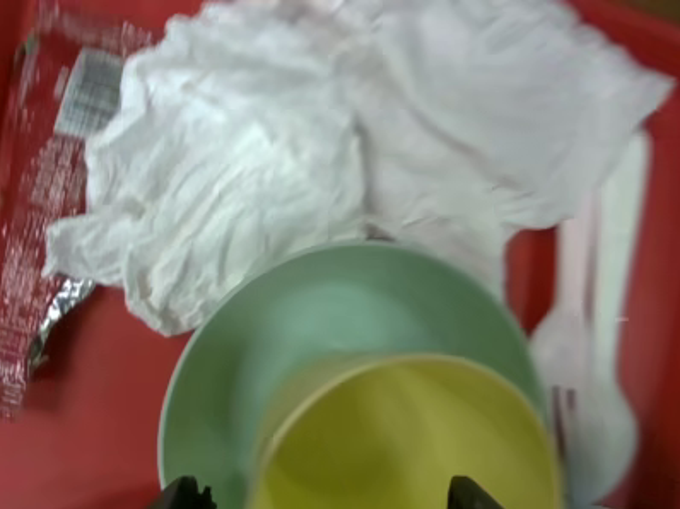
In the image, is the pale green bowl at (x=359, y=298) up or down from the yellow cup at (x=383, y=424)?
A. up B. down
A. up

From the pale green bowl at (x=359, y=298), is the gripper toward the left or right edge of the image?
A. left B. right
A. left

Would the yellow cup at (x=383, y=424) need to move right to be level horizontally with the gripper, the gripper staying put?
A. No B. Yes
A. No

